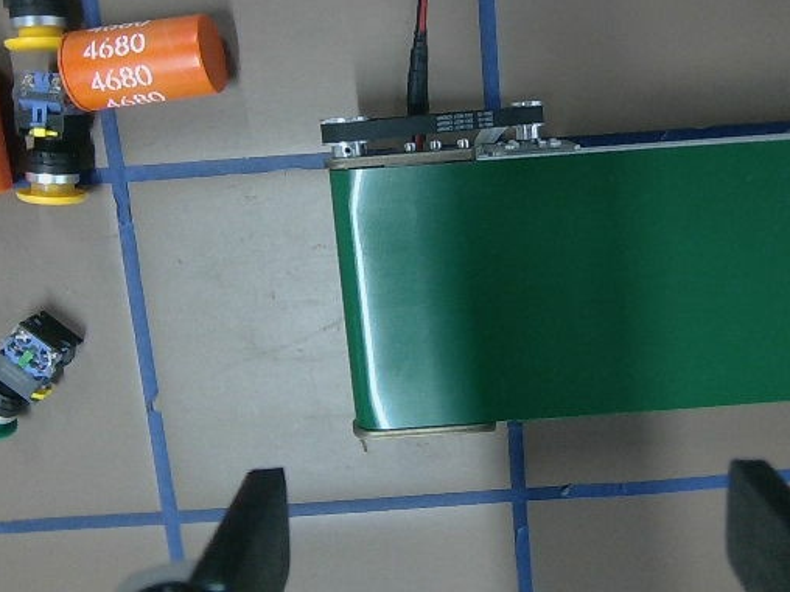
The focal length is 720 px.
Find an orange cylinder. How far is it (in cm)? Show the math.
Pixel: (150, 62)
Edges: (61, 73), (222, 52)
Span in pixels = √((222 − 61)² + (73 − 52)²) = 162 px
Real span ≈ 8.9 cm
Depth = focal length × real span ÷ span in pixels = 720 × 8.9 ÷ 162 = 39.6 cm
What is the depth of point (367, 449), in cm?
48.9
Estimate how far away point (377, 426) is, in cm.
40.6
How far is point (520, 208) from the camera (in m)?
0.385
